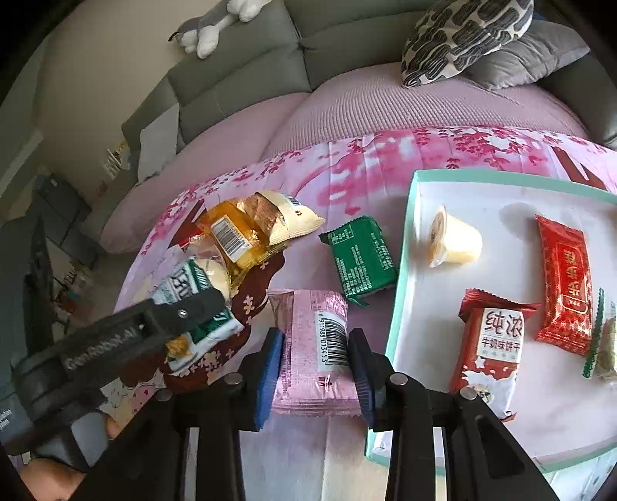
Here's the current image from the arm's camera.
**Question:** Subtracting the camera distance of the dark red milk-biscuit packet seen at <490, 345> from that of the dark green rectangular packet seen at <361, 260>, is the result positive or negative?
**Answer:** Positive

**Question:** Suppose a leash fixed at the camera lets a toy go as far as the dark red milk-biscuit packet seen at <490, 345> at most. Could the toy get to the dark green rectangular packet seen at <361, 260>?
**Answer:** No

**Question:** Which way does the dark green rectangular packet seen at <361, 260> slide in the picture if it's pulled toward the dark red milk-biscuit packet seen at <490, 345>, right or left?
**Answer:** Right

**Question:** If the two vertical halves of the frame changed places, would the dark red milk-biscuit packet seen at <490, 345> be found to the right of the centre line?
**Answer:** No

